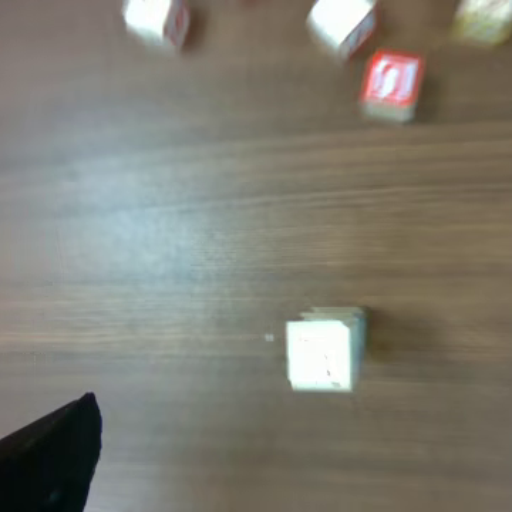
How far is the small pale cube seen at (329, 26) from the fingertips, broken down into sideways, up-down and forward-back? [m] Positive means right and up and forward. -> [+0.002, +0.082, +0.257]
